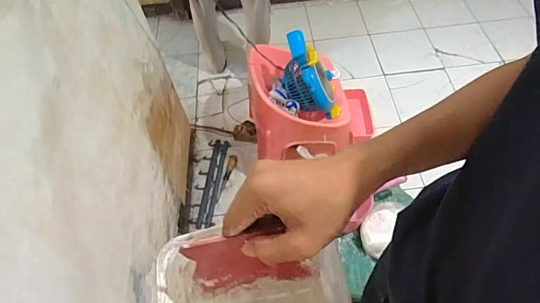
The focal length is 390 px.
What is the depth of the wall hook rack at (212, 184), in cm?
159.5
